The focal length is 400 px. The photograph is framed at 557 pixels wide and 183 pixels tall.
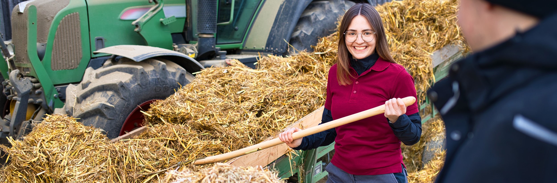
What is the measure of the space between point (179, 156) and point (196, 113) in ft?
1.64

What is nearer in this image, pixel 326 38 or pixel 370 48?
pixel 370 48

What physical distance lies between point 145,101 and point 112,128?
0.42m

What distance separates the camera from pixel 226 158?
2.30 meters

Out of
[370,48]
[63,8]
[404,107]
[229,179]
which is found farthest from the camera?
[63,8]

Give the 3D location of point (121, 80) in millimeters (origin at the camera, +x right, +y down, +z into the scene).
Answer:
(-1473, -107, 3771)

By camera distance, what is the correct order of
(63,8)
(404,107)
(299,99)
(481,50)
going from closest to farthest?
(481,50) < (404,107) < (299,99) < (63,8)

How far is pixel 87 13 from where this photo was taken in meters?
4.41

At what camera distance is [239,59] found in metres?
5.18

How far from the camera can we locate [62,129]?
3.04 meters

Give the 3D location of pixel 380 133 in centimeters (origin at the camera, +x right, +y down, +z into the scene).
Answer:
(53, 22, 209)

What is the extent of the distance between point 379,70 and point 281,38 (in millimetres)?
3336

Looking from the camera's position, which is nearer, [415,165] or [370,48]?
[370,48]

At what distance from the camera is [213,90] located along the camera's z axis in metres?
3.66

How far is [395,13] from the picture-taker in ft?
15.7

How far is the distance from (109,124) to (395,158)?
2688mm

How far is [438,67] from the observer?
4.55 meters

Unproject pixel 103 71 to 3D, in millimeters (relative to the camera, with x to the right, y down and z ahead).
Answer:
(-1696, -192, 3883)

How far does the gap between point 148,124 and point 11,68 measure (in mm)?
2224

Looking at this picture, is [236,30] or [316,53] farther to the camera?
[236,30]

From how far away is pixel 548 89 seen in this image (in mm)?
700

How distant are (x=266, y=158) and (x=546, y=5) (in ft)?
7.32

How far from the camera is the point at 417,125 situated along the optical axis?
2055mm
